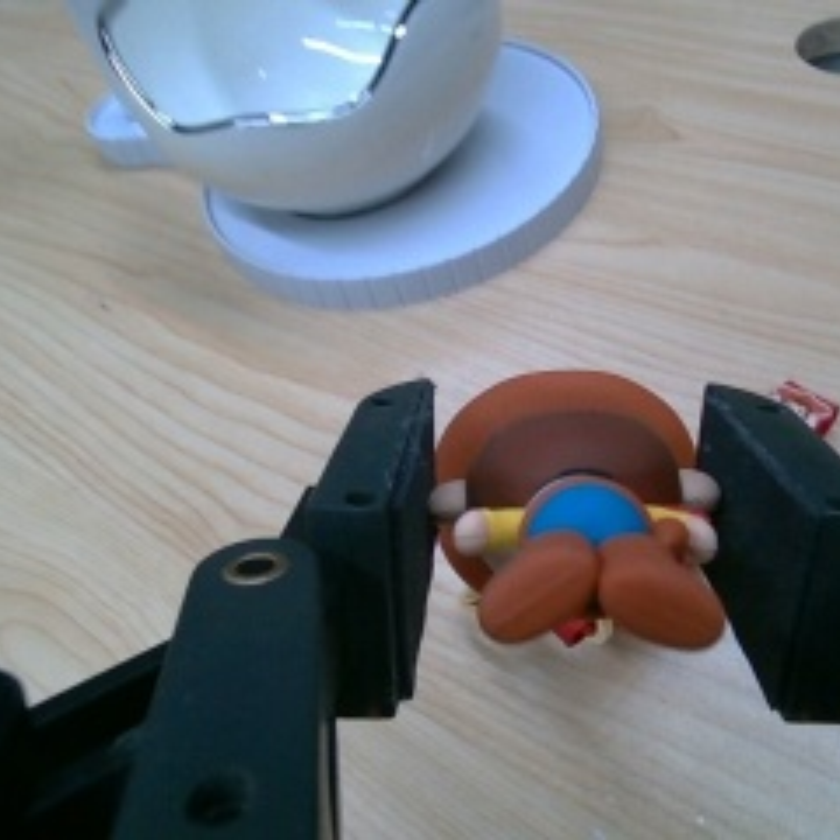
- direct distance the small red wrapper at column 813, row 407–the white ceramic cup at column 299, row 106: 23.5 cm
